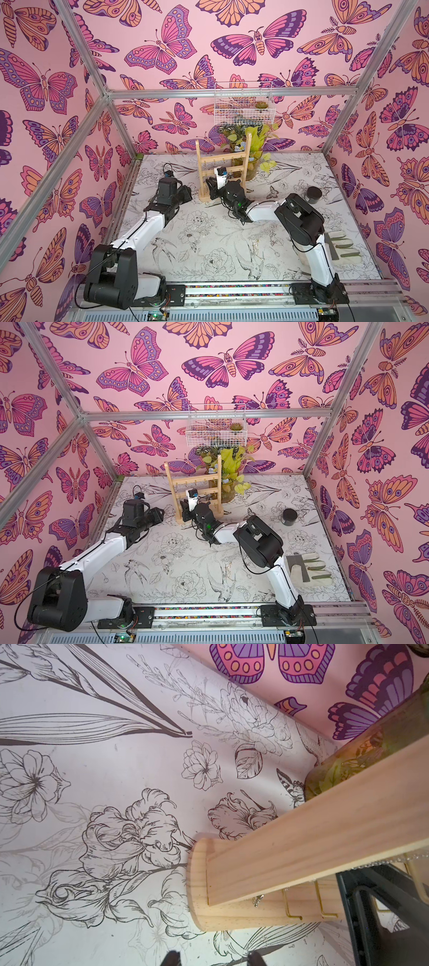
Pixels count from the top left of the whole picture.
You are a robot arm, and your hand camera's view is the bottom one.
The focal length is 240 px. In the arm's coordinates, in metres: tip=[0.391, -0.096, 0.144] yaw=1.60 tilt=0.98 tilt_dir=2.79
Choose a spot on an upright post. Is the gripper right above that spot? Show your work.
Upright post: pixel (364, 827)
Spot straight below the gripper: (141, 952)
Offset right in the image ≈ 0.060 m
Offset up in the image ≈ 0.053 m
Image right, in the arm's axes = (cos(yaw), sin(yaw)) = (cos(1.60), sin(1.60)) = (-0.029, 1.000)
Image up, in the arm's axes = (-sin(yaw), cos(yaw)) = (-1.000, -0.029)
Move = offset right * image right + offset up * image up = 0.060 * (-0.029, 1.000) + 0.053 * (-1.000, -0.029) = (-0.055, 0.058) m
New position = tip + move = (0.391, -0.096) + (-0.055, 0.058) = (0.336, -0.038) m
Distance to move = sqrt((-0.055)^2 + 0.058^2) = 0.080 m
Lined up (within 0.02 m)? 0.080 >= 0.02, so no
